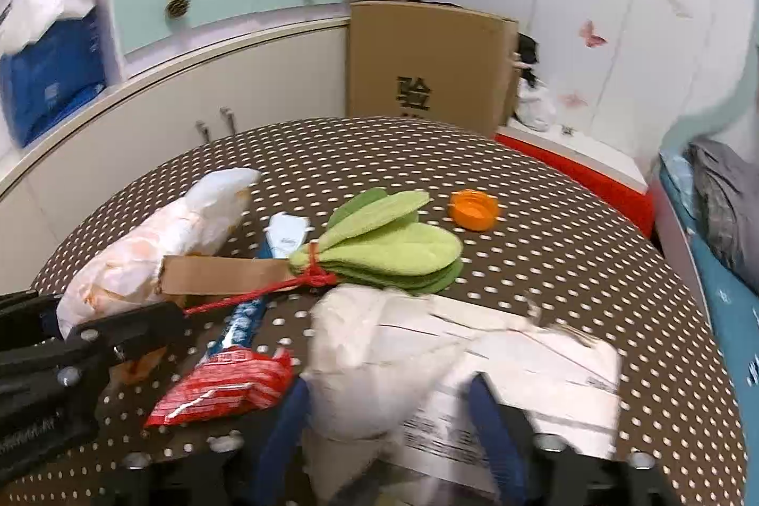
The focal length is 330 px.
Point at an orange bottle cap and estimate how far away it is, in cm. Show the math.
Position in the image: (473, 209)
Opposite edges: (447, 206), (498, 215)
Span in pixels = sqrt((498 - 447)^2 + (215 - 206)^2) = 52 px
True span: about 3.2 cm
Depth = focal length * true span / span in pixels = 330 * 3.2 / 52 = 20.3 cm
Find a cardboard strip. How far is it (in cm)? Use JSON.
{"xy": [223, 275], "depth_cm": 12.5}
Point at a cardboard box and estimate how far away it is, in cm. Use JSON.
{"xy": [430, 60], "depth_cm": 70.6}
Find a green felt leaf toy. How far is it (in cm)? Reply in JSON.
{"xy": [398, 247], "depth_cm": 15.2}
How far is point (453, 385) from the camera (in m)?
0.12
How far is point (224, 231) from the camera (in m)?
0.13
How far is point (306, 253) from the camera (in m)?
0.15
